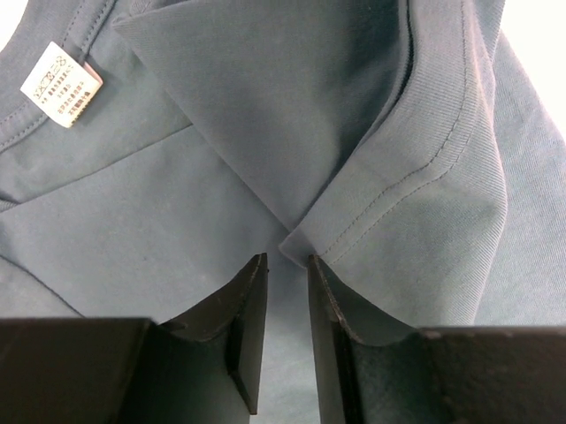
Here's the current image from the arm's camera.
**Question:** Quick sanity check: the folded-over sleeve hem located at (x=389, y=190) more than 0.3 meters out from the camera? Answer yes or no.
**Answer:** No.

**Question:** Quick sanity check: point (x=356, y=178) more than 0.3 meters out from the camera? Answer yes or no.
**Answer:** No.

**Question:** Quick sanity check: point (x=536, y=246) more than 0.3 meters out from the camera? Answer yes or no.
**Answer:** No.

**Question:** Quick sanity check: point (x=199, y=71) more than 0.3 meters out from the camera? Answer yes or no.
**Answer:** No.

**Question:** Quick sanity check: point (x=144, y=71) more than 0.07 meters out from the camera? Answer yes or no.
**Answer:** Yes.

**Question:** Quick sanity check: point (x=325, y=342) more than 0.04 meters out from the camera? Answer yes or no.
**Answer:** Yes.

